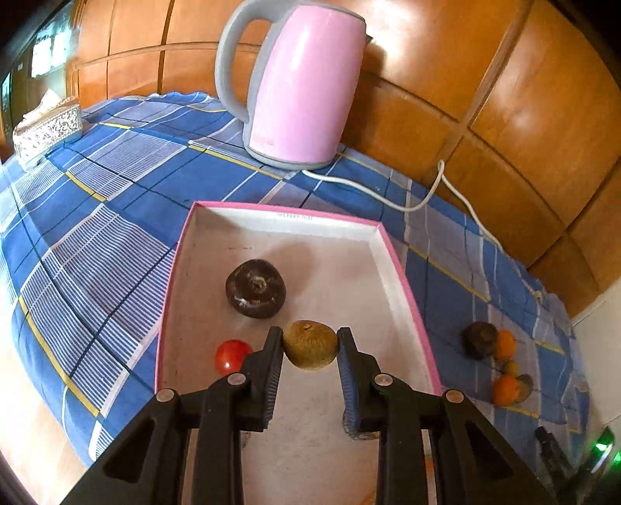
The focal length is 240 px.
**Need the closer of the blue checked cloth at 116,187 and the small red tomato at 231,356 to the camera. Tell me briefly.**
The small red tomato sits closer.

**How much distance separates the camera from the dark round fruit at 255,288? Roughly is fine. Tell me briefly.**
Maybe 6 in.

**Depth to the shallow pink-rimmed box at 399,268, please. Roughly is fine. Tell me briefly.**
Around 8 in.

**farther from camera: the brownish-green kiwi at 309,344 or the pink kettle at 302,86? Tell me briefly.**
The pink kettle is the farther one.

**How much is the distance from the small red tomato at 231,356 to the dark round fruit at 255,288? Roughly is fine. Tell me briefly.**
Around 2 in, point to point.

